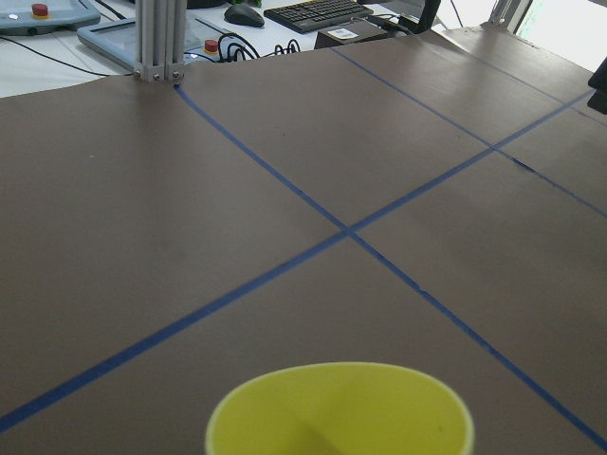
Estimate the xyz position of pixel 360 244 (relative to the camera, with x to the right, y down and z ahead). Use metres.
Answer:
(0.064, 0.016, 0.490)

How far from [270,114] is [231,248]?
0.291 metres

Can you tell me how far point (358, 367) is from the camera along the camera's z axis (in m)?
0.172

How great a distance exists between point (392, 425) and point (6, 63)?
2.659 feet

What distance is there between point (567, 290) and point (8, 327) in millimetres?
561

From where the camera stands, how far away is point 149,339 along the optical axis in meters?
0.349

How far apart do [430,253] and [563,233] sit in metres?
0.231

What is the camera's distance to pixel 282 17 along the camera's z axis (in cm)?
120.8

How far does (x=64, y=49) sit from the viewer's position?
772 mm

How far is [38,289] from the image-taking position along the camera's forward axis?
1.178 ft

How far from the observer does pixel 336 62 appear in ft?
2.841

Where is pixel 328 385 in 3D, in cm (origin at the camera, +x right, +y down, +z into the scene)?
(1.0, 6.1, 17.1)

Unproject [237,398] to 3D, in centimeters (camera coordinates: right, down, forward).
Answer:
(-2.3, 5.9, 15.4)

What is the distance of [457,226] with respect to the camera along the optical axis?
1.823 feet

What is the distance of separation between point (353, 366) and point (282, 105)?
57.0 cm

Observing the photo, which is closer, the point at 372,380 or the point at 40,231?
the point at 372,380

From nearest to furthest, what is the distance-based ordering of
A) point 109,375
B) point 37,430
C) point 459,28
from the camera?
point 37,430 < point 109,375 < point 459,28

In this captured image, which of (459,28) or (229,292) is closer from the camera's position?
(229,292)

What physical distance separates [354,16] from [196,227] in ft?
3.485

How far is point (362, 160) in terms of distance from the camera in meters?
0.621

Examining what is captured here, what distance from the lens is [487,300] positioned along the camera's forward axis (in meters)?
0.470

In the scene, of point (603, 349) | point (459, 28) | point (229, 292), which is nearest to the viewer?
point (229, 292)
